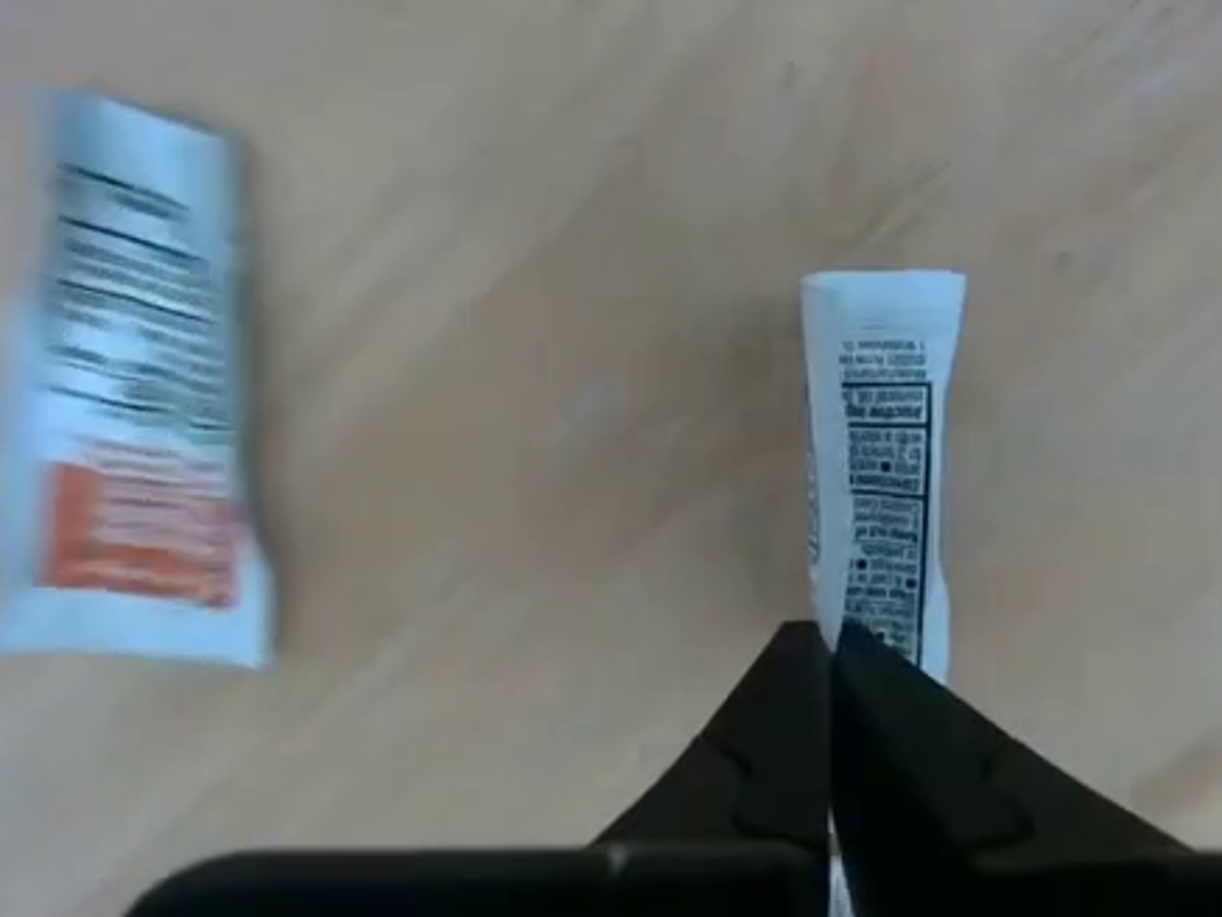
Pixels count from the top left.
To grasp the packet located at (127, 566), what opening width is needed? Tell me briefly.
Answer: 2.4 cm wide.
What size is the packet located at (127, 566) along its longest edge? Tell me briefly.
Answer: Best guess, 6.1 cm.
